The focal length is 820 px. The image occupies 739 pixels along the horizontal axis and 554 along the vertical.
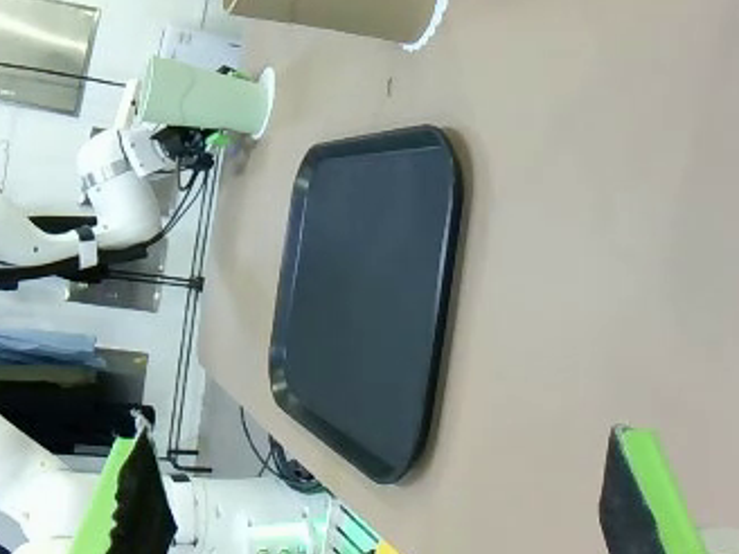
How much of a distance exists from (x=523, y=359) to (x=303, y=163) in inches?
16.44

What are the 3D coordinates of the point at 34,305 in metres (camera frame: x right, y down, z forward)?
(-1.781, 0.167, 4.111)

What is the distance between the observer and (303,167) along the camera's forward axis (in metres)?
0.820

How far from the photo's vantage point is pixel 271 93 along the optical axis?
1.015m

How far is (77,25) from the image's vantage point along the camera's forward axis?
4182mm

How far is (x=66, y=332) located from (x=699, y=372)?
4.233 m

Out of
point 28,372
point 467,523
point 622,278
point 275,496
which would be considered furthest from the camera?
point 28,372

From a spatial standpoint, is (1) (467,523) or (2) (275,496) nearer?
(1) (467,523)

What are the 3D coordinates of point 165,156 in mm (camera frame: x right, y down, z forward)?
(-297, -173, 1155)

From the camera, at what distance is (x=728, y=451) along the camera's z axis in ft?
1.051

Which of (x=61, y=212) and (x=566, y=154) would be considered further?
(x=61, y=212)

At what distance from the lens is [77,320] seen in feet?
13.765

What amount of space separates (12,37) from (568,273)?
4.355 m

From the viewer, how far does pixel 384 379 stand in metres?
0.614

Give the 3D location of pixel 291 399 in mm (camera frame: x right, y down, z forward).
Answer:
(-75, 119, 784)

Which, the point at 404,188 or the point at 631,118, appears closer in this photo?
the point at 631,118

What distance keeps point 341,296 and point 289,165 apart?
10.10 inches

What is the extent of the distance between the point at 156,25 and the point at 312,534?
3901 millimetres

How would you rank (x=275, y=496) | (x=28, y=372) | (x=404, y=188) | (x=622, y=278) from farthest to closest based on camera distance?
(x=28, y=372) → (x=275, y=496) → (x=404, y=188) → (x=622, y=278)

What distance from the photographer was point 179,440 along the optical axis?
4402mm

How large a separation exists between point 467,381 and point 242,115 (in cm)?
62.4

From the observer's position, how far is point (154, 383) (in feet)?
14.297

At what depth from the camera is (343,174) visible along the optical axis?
28.95 inches
